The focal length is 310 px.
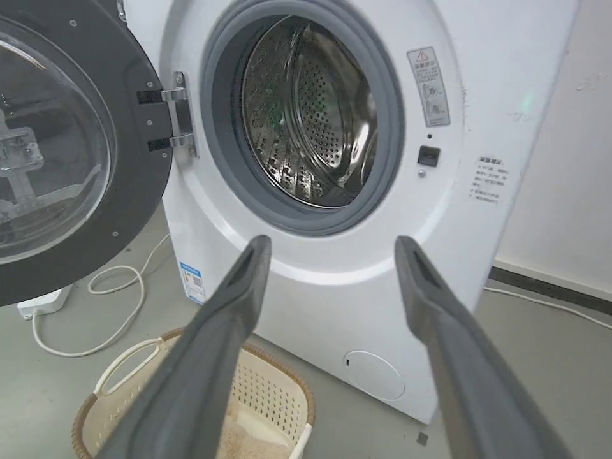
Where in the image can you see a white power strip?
[41,305]

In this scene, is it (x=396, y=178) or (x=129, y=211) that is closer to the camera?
(x=396, y=178)

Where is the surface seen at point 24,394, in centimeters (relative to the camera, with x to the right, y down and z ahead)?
(-54.8, 32.3, 61.4)

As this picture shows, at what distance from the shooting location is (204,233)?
0.635 m

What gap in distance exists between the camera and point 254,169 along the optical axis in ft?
1.928

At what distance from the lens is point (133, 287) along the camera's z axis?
88.7 centimetres

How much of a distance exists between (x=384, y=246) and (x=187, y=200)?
395 millimetres

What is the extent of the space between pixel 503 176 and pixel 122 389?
59.6cm

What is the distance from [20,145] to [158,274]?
0.606 meters

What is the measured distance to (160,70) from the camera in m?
0.514

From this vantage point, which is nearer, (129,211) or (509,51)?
(509,51)

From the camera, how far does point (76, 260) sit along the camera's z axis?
503 mm

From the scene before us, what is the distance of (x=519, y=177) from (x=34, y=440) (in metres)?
0.835

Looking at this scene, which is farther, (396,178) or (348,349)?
(348,349)

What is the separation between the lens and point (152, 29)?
1.583 ft

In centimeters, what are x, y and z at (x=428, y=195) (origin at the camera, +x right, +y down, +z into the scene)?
(14.8, -4.2, 37.0)

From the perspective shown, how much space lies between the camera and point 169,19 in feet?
1.516

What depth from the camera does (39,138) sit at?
39.1cm

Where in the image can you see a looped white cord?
(108, 337)
